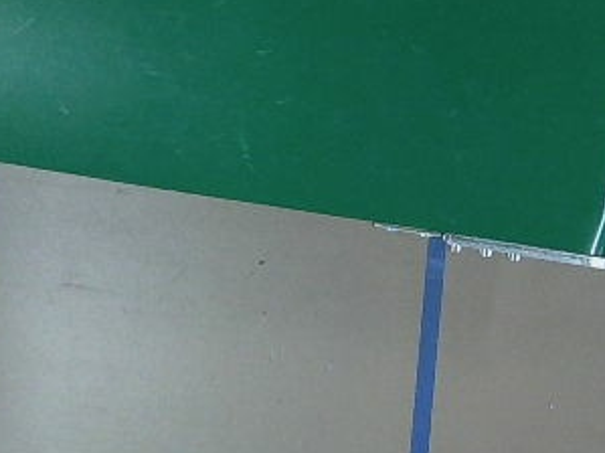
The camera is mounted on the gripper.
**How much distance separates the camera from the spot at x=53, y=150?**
43.8 cm

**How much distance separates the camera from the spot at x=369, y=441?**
52.3 cm

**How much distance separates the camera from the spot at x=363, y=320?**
51.2 cm

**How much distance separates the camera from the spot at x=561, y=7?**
40.6 cm

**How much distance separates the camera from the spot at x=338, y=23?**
41.8 cm

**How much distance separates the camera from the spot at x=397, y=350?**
51.3 cm

